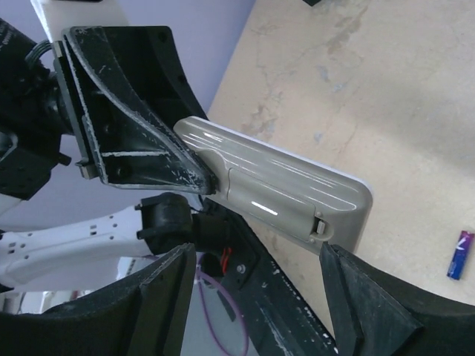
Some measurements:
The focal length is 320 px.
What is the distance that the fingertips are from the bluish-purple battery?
about 8.6 inches
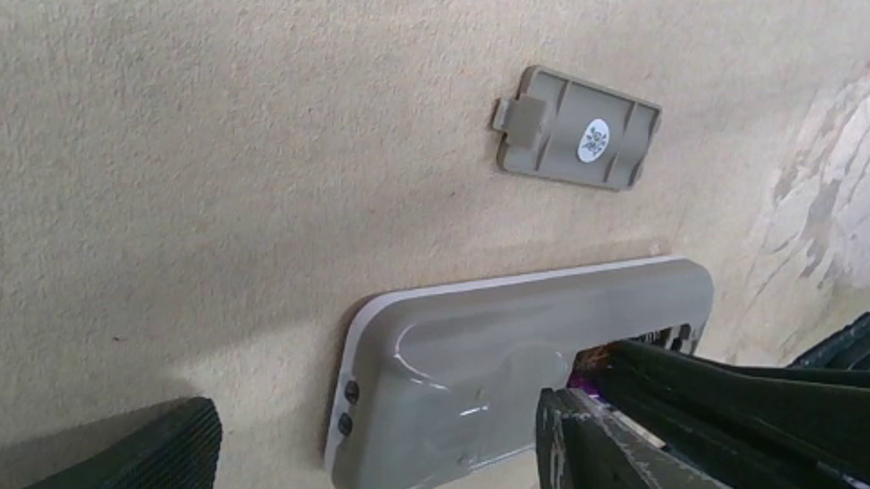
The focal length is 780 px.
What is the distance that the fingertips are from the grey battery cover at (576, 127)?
about 3.3 inches
